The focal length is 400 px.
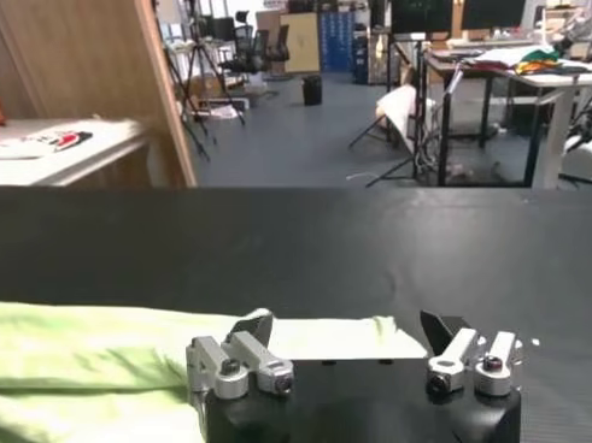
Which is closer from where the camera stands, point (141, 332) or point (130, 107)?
point (141, 332)

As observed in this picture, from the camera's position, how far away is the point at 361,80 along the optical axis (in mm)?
6274

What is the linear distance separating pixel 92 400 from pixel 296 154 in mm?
3144

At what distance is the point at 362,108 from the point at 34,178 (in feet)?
13.658

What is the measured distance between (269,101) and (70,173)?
15.719 ft

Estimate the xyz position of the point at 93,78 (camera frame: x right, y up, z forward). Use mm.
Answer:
(-717, 508, 1473)

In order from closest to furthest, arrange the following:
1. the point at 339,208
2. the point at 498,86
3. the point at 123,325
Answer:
the point at 123,325 → the point at 339,208 → the point at 498,86

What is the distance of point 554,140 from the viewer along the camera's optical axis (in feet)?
4.623

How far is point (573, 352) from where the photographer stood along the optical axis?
29.1 cm

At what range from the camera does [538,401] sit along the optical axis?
0.260 m

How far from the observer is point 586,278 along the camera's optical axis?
0.364 metres

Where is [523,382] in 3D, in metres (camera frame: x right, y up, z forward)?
(0.168, -0.119, 0.275)

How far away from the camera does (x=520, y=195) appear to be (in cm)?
53.0

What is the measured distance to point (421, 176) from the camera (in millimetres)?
2538

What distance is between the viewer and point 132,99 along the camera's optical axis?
150.7 centimetres

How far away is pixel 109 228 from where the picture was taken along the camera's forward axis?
57.6 cm

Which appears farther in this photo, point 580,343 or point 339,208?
point 339,208

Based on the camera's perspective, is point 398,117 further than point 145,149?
Yes

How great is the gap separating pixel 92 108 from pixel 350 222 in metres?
1.360

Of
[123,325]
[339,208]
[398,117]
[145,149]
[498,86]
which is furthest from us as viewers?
[498,86]

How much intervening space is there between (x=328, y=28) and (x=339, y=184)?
16.639 feet

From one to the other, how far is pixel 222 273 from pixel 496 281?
11.32 inches

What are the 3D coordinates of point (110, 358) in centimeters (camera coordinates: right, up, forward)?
(-14.3, -10.6, 31.8)
